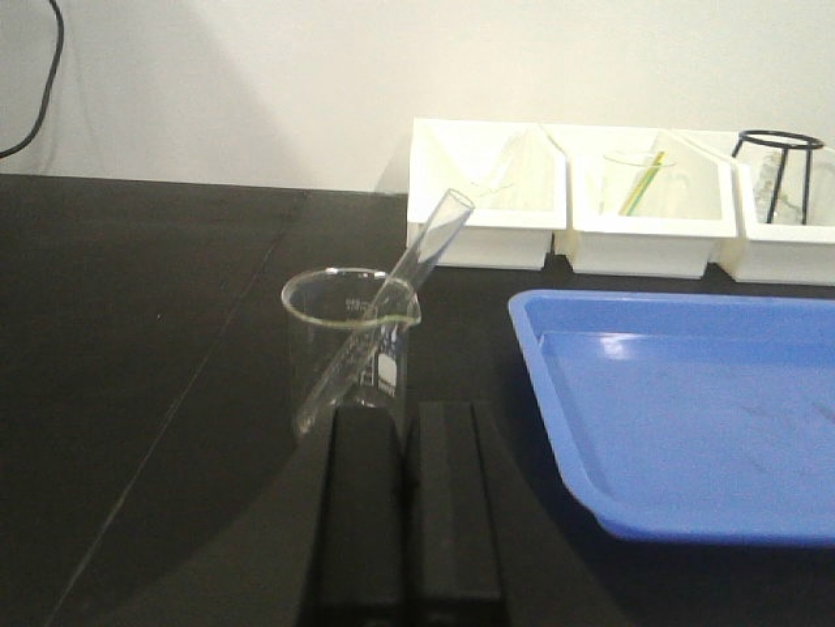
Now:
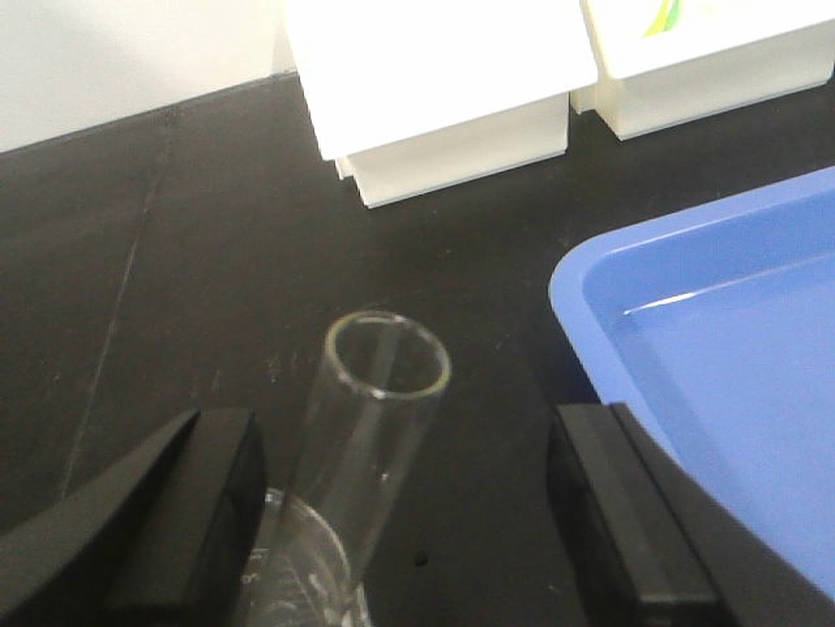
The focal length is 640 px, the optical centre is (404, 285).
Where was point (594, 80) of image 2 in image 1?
[564, 227]
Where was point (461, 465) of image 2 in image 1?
[439, 363]
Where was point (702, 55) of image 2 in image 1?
[624, 233]
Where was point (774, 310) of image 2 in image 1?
[618, 348]
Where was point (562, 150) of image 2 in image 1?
[540, 268]
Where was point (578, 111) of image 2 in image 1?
[555, 253]
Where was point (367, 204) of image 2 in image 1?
[420, 261]
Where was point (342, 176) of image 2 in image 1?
[408, 247]
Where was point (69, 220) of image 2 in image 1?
[231, 226]
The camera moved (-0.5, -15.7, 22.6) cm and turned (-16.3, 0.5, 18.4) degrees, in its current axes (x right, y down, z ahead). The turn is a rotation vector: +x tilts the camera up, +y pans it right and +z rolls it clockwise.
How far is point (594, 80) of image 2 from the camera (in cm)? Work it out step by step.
Match in image 1: (564, 227)
Lens distortion: small
Corrected for the turn = (564, 227) rotated by (16.3, -0.5, -18.4) degrees = (512, -16)
Shift in y = -16 - 80 = -96 px
Pixels from centre = -16 - 285 = -301 px
Depth = (focal length * move down - pixels from centre * move ahead) / shift = (640 * (-15.7) - (-301) * 22.6) / (-96) = (-10048 - (-6802.6)) / (-96) = -3245.4 / (-96) = 33.8 cm
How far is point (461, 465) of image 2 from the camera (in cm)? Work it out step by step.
Match in image 1: (439, 363)
Lens distortion: small
Corrected for the turn = (439, 363) rotated by (16.3, -0.5, -18.4) degrees = (427, 168)
Shift in y = 168 - 465 = -297 px
Pixels from centre = 168 - 285 = -117 px
Depth = (focal length * move down - pixels from centre * move ahead) / shift = (640 * (-15.7) - (-117) * 22.6) / (-297) = (-10048 - (-2644.2)) / (-297) = -7403.8 / (-297) = 24.9 cm
